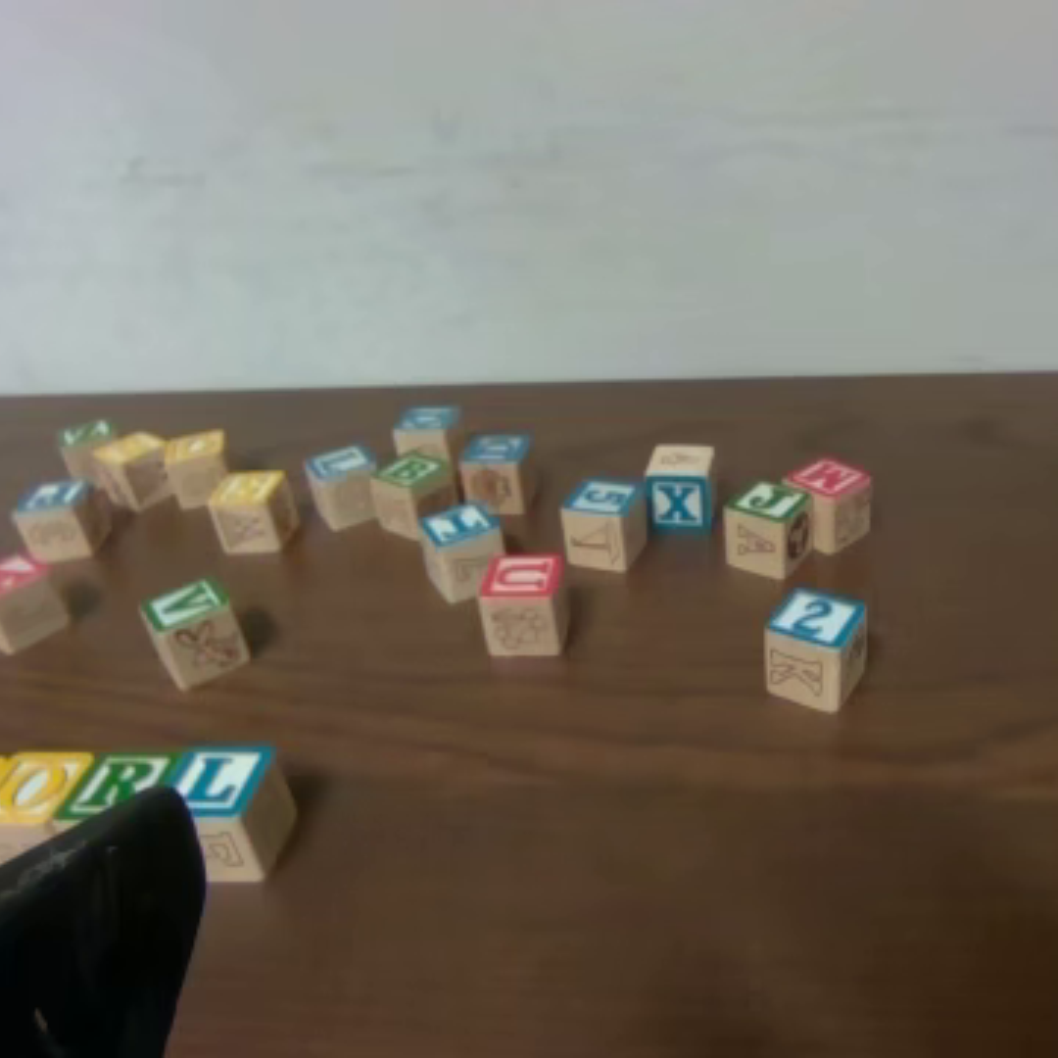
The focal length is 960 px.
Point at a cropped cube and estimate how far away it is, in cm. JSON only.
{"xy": [601, 515], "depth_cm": 42.5}
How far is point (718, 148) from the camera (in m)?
0.56
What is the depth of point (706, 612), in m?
0.41
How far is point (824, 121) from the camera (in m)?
0.54
